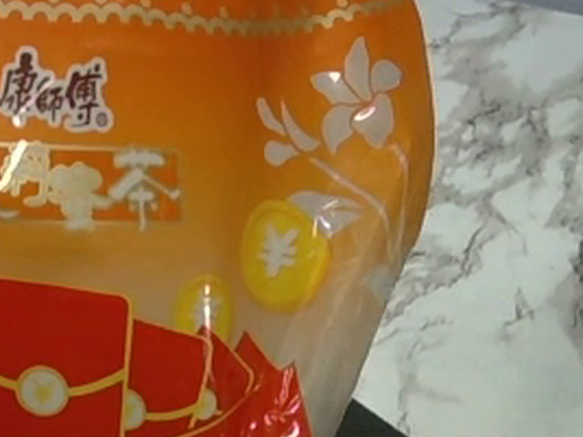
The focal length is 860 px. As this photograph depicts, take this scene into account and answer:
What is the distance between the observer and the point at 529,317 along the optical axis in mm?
422

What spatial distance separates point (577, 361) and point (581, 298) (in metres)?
0.041

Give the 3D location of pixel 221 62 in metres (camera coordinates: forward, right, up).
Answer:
(0.078, -0.006, 0.014)

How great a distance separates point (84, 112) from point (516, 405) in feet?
1.136

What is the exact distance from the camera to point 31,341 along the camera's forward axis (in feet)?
0.227

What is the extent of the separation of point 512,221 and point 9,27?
1.398ft

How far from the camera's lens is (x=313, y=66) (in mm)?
85

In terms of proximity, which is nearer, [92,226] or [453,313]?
[92,226]

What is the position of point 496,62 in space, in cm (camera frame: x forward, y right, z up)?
(59.3, 13.5, 10.4)

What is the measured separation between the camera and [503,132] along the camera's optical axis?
0.533 meters

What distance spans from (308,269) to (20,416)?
0.028m

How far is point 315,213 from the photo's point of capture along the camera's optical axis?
0.265 feet

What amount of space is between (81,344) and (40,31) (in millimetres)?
27

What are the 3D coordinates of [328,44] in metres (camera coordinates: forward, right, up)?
(0.087, 0.003, 0.017)

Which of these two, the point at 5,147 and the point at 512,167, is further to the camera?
the point at 512,167

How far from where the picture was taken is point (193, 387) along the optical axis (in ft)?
0.235

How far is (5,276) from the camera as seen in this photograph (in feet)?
0.224

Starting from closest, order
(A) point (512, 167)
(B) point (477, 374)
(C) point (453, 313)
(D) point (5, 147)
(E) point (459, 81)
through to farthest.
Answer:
(D) point (5, 147)
(B) point (477, 374)
(C) point (453, 313)
(A) point (512, 167)
(E) point (459, 81)

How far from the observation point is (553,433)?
1.226 ft

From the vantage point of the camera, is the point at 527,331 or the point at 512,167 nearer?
the point at 527,331

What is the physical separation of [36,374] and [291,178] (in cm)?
2.9

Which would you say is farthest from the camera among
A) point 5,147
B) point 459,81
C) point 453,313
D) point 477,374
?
point 459,81

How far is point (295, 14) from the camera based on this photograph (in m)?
0.085
